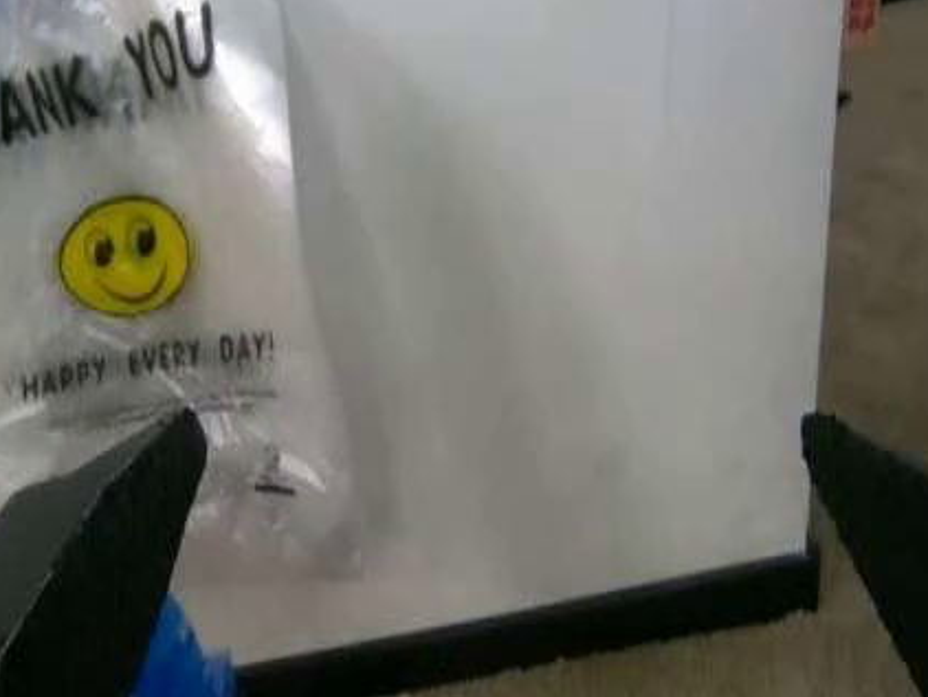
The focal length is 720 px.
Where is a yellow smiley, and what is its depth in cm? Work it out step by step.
Pixel: (126, 256)
Edge pixels: (81, 303), (173, 211)
Apparent size = sqrt((173 - 81)^2 + (303 - 211)^2) = 130 px
True size ≈ 9.0 cm
Depth = focal length * true size / apparent size = 720 * 9.0 / 130 = 49.8 cm
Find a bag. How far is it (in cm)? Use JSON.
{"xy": [58, 75], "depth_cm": 44.3}
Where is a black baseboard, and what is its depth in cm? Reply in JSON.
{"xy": [755, 592], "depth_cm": 65.1}
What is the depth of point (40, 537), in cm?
8.5
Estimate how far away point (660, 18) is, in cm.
48.1
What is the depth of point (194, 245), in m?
0.459
